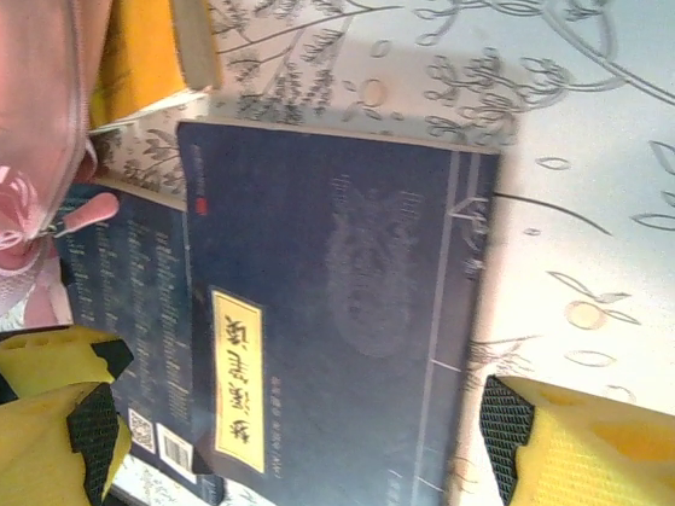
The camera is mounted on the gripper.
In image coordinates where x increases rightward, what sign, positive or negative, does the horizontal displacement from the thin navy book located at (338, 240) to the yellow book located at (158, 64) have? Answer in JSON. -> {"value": "negative"}
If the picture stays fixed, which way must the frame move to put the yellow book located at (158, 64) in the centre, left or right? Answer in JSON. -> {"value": "left"}
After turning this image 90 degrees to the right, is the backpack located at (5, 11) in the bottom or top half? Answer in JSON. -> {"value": "top"}
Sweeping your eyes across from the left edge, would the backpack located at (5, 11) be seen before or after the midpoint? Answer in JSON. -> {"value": "before"}
